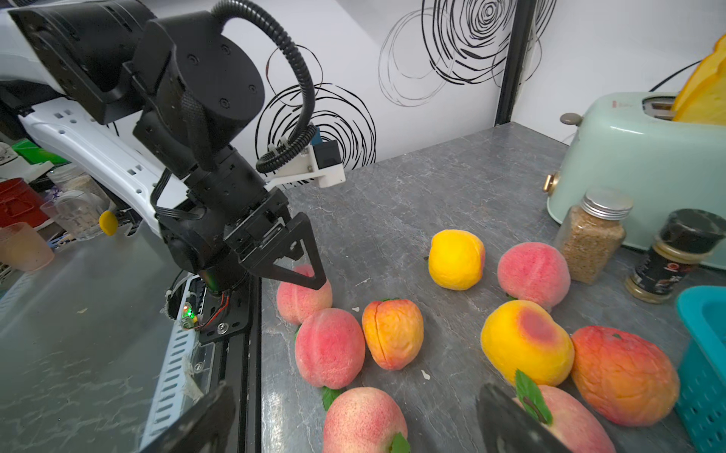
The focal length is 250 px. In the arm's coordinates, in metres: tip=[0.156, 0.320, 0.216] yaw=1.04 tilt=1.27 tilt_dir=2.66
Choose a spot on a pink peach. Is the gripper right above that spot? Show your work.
Pink peach: at (331, 342)
Spot straight below the gripper: (387, 439)
Offset right in the image ≈ -0.052 m
Offset up in the image ≈ 0.074 m
Image right, in the arm's axes = (cos(yaw), sin(yaw)) = (cos(1.04), sin(1.04)) = (0.506, 0.862)
Image up, in the arm's axes = (-sin(yaw), cos(yaw)) = (-0.862, 0.506)
Move = offset right × image right + offset up × image up = -0.052 × (0.506, 0.862) + 0.074 × (-0.862, 0.506) = (-0.090, -0.007) m
New position = tip + move = (0.156, 0.320) + (-0.090, -0.007) = (0.066, 0.313) m
Length of the move = √((-0.090)² + (-0.007)²) = 0.090 m
Lined up (within 0.02 m)? 0.090 ≥ 0.02, so no
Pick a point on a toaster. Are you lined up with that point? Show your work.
Toaster: at (633, 151)
Spot straight below the gripper: (387, 439)
Offset right in the image ≈ 0.313 m
Offset up in the image ≈ 0.241 m
Image right, in the arm's axes = (cos(yaw), sin(yaw)) = (cos(1.04), sin(1.04)) = (0.506, 0.862)
Image up, in the arm's axes = (-sin(yaw), cos(yaw)) = (-0.862, 0.506)
Move = offset right × image right + offset up × image up = 0.313 × (0.506, 0.862) + 0.241 × (-0.862, 0.506) = (-0.049, 0.392) m
New position = tip + move = (0.156, 0.320) + (-0.049, 0.392) = (0.107, 0.712) m
Length of the move = √((-0.049)² + 0.392²) = 0.395 m
Lined up (within 0.02 m)? 0.395 ≥ 0.02, so no
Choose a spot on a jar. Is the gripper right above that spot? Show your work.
Jar: at (591, 234)
Spot straight below the gripper: (387, 439)
Offset right in the image ≈ 0.249 m
Offset up in the image ≈ 0.173 m
Image right, in the arm's axes = (cos(yaw), sin(yaw)) = (cos(1.04), sin(1.04)) = (0.506, 0.862)
Image up, in the arm's axes = (-sin(yaw), cos(yaw)) = (-0.862, 0.506)
Move = offset right × image right + offset up × image up = 0.249 × (0.506, 0.862) + 0.173 × (-0.862, 0.506) = (-0.023, 0.302) m
New position = tip + move = (0.156, 0.320) + (-0.023, 0.302) = (0.133, 0.622) m
Length of the move = √((-0.023)² + 0.302²) = 0.303 m
Lined up (within 0.02 m)? 0.303 ≥ 0.02, so no
